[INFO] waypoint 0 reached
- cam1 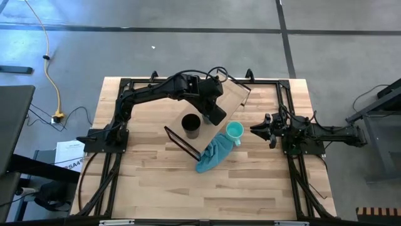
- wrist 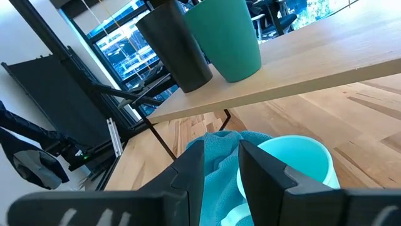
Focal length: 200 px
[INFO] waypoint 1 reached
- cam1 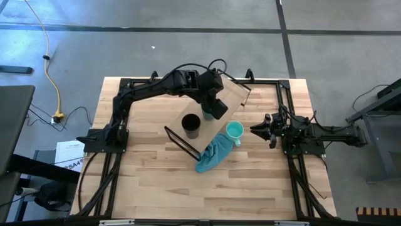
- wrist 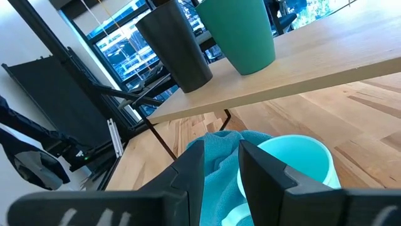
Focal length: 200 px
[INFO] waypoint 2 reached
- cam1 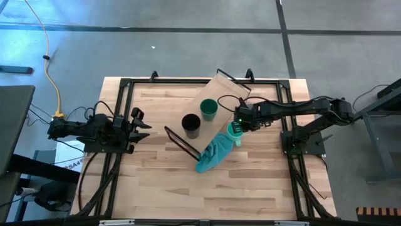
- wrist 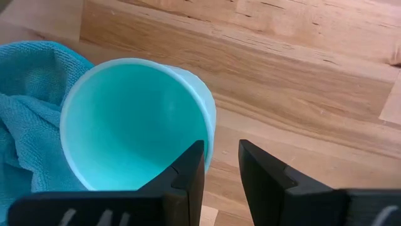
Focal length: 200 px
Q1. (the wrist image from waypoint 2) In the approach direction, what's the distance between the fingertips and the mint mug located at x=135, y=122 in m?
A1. 0.057

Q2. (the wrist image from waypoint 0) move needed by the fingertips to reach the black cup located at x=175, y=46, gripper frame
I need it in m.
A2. left 0.054, then up 0.042, then forward 0.226

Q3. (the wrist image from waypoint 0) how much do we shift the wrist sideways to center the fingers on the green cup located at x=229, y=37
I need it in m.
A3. right 0.019

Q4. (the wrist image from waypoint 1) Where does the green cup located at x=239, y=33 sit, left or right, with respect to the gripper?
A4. right

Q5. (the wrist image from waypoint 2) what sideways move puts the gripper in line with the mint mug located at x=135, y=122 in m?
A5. left 0.067

